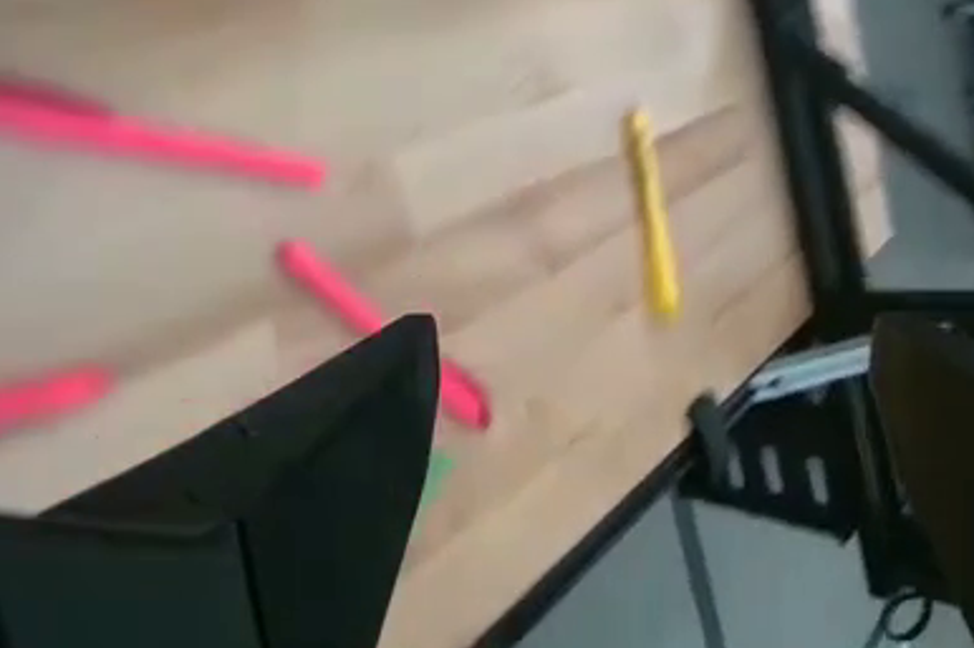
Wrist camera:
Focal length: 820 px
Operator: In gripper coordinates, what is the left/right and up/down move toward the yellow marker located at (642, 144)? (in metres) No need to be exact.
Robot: Move 0.02 m right and 0.08 m down.
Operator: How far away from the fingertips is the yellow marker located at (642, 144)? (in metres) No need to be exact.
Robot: Around 0.41 m, I'd say.
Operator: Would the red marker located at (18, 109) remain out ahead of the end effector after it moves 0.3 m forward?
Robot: no
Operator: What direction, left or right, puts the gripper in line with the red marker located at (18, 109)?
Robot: Pretty sure it's left.
